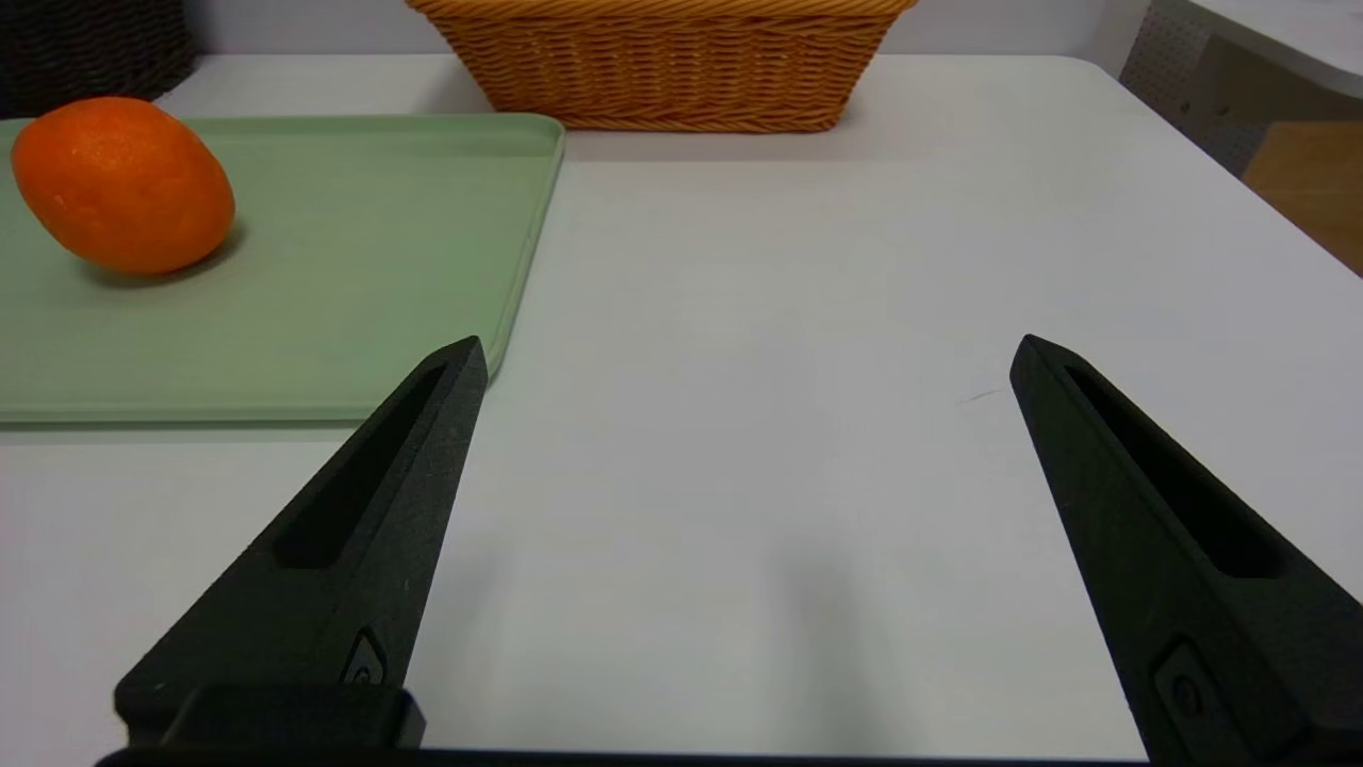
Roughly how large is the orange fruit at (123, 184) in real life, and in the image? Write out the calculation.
Physical size ≈ 7.2 cm
Opposite edges: (55, 239), (191, 131)
Apparent size = √((191 - 55)² + (239 - 131)²) = 174 px
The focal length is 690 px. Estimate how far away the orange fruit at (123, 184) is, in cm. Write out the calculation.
Distance = focal length · physical size / apparent size = 690 · 7.2 / 174 = 28.6 cm
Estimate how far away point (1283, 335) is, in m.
0.297
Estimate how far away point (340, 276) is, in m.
0.328
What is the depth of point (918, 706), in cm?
18.2
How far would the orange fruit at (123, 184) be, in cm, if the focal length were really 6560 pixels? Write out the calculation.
Distance = focal length · physical size / apparent size = 6560 · 7.2 / 174 = 271.4 cm
